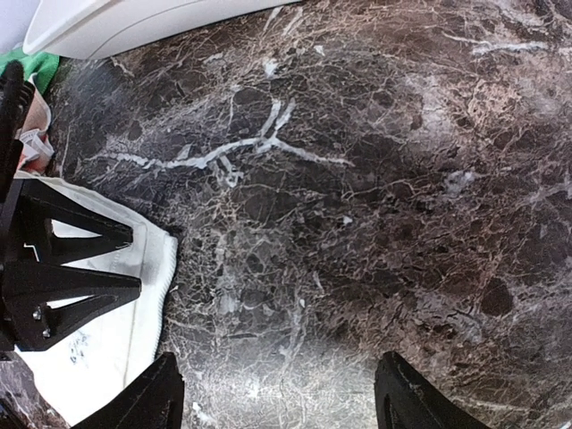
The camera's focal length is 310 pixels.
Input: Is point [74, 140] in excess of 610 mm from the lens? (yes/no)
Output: No.
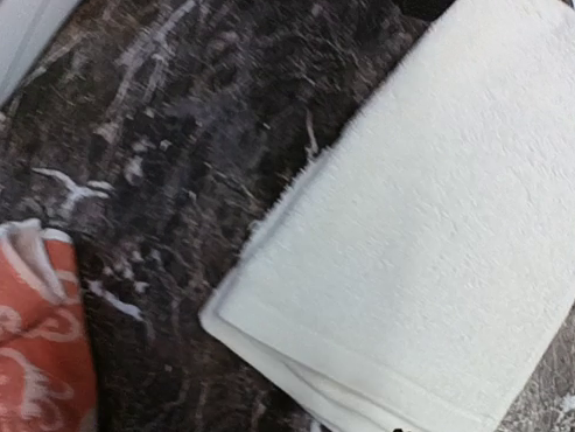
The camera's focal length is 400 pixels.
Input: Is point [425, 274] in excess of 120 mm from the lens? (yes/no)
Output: Yes.
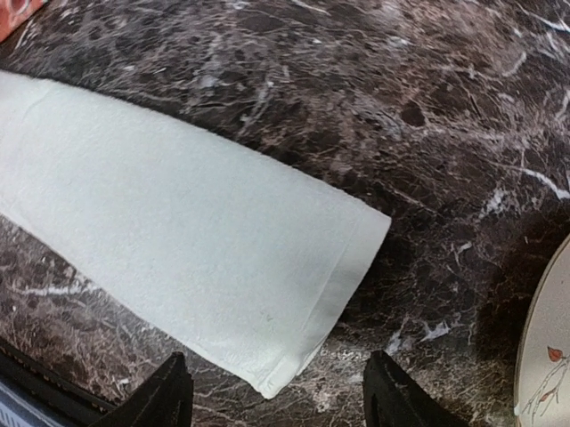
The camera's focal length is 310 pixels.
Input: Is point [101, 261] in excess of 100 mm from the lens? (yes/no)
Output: Yes.
